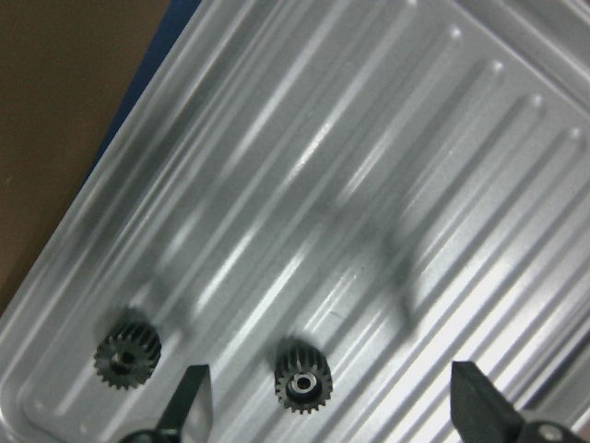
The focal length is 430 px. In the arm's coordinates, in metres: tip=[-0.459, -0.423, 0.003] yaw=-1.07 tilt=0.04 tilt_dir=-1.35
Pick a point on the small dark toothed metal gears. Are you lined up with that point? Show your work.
Small dark toothed metal gears: at (301, 378)
Spot straight below the gripper: (328, 376)
Error right in the picture ~ -0.010 m
Error up in the picture ~ -0.001 m
Picture right, in the arm's axes = (cos(yaw), sin(yaw)) = (cos(-1.07), sin(-1.07)) = (0.480, -0.877)
Picture up, in the arm's axes = (-sin(yaw), cos(yaw)) = (0.877, 0.480)
Move = error right * picture right + error up * picture up = -0.010 * (0.480, -0.877) + (-0.001) * (0.877, 0.480) = (-0.006, 0.008) m
Target = tip + move = (-0.459, -0.423) + (-0.006, 0.008) = (-0.465, -0.415) m
Length of the move = sqrt((-0.006)**2 + 0.008**2) = 0.010 m
Lined up (within 0.02 m)? 0.010 < 0.02, so yes
